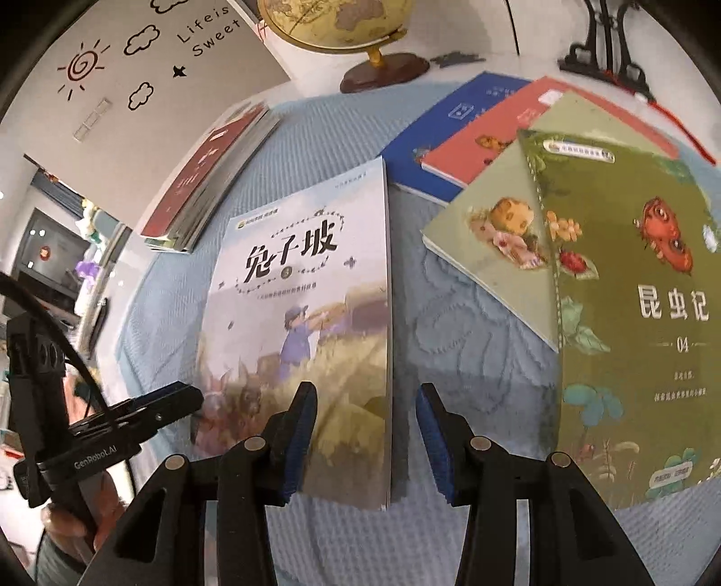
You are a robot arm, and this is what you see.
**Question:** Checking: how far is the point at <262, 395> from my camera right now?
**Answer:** 0.161 m

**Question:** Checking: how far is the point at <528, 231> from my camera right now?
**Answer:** 0.121 m

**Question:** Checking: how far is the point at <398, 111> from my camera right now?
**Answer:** 0.219 m

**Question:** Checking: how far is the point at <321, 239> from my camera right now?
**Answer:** 0.184 m

